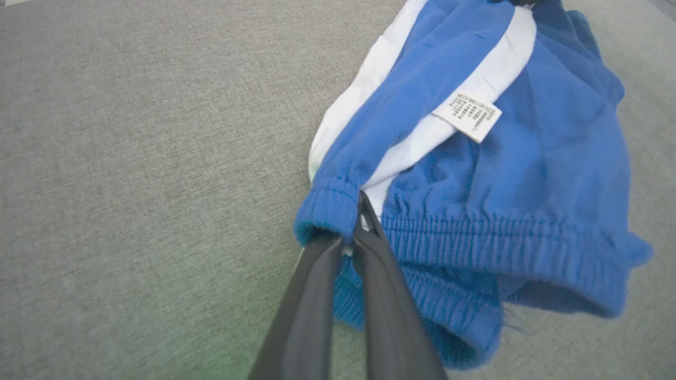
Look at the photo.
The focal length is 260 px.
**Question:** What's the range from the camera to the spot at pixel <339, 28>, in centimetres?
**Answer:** approx. 18.5 centimetres

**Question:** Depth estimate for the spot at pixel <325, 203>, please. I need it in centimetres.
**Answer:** approx. 8.5 centimetres

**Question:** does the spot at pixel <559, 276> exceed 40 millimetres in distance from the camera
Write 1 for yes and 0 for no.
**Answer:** 1

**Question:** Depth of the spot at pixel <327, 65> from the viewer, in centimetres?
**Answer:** approx. 16.5 centimetres

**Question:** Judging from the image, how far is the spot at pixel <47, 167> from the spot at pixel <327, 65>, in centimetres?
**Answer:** approx. 15.4 centimetres

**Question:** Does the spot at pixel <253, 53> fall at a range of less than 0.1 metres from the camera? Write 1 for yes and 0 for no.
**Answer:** 0

